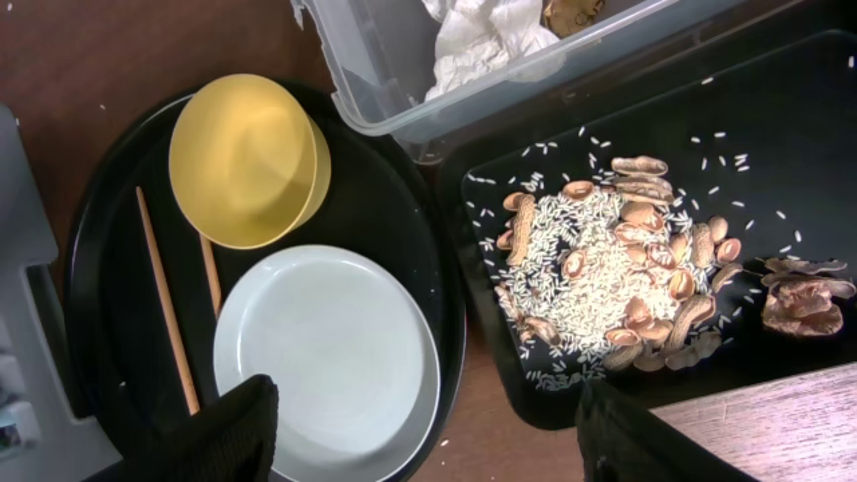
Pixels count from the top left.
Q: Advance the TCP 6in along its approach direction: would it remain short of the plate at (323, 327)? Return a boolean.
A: true
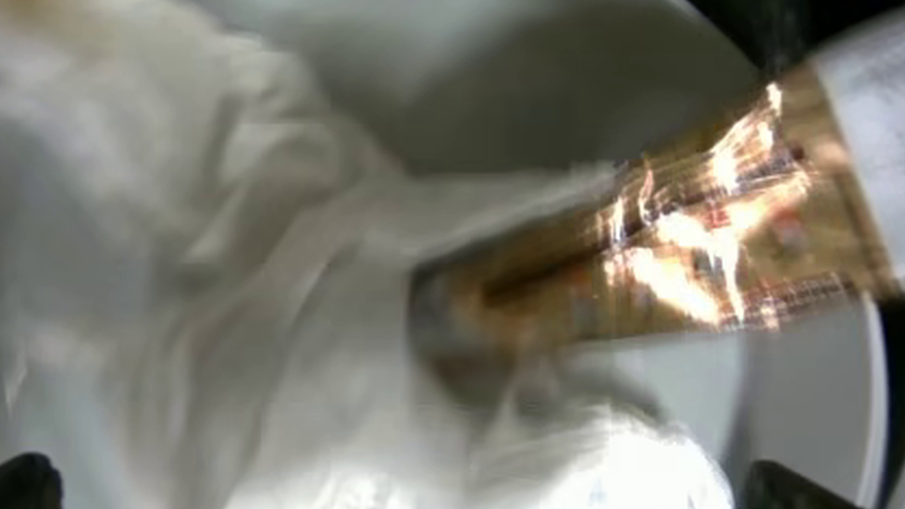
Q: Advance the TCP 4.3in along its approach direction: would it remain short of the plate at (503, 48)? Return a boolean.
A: false
